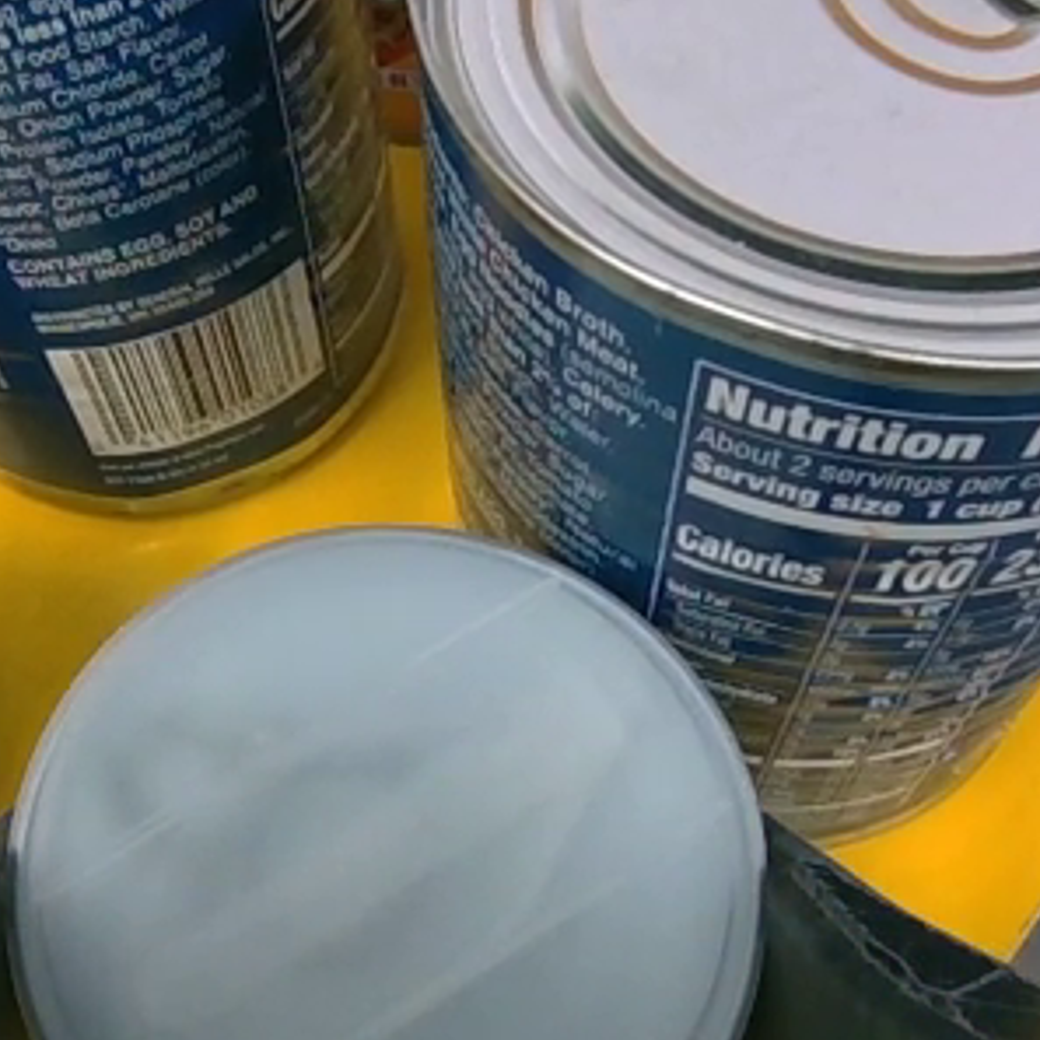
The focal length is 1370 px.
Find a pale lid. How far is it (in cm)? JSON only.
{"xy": [386, 845], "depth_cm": 12.1}
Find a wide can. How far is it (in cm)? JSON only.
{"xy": [908, 208], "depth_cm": 9.9}
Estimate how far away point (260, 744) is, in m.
0.12
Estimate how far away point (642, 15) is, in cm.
10.9
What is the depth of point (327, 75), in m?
0.17
